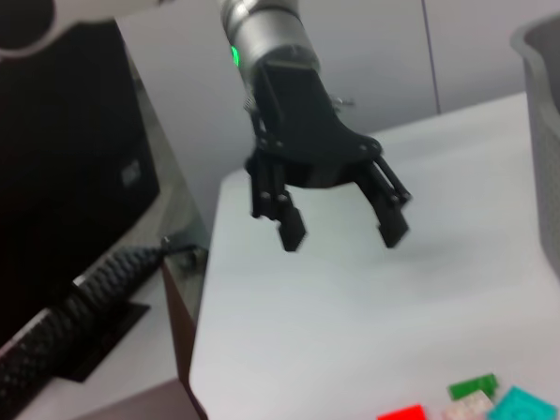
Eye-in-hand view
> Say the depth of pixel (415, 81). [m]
0.791 m
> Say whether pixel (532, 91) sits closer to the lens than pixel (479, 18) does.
yes
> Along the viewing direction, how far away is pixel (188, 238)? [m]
1.948 m
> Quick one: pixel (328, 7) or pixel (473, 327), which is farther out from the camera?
pixel (328, 7)
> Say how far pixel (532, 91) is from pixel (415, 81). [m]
0.426 m
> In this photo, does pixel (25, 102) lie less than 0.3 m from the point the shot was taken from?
no
